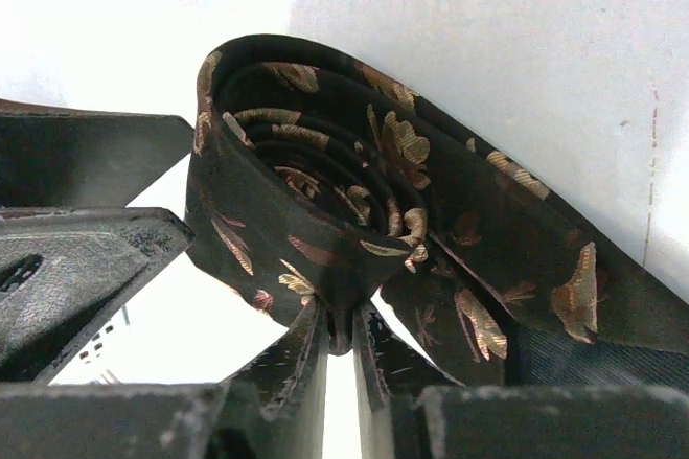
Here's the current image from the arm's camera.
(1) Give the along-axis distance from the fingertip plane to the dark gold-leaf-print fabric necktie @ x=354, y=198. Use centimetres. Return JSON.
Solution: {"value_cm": 2.5}
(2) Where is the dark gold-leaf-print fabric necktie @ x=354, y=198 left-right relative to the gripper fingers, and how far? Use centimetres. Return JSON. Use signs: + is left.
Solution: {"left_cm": -0.5}
